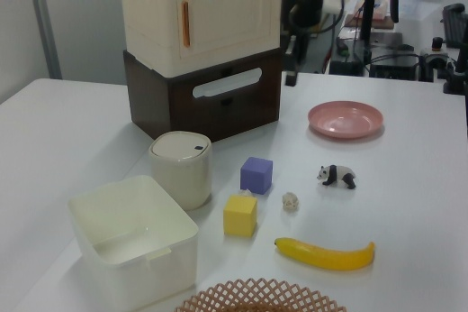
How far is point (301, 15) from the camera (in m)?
0.98
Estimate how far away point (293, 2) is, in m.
0.99
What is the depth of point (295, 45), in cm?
101.6
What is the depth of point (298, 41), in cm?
100.9
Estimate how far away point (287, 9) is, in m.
0.99
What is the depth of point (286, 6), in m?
0.99
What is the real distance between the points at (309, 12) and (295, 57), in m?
0.08
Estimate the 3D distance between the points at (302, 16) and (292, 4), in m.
0.03
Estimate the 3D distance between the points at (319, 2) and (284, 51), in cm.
10.2
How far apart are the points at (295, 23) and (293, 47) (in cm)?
4.2
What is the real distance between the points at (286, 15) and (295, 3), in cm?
2.8
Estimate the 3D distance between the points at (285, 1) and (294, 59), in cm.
10.3
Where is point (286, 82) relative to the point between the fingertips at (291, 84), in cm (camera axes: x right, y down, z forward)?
-1.0, -0.2, -0.5
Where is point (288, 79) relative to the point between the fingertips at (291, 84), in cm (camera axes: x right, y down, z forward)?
-0.9, -0.5, -1.8
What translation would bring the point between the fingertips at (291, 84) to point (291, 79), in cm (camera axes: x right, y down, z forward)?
-0.4, -0.4, -2.0
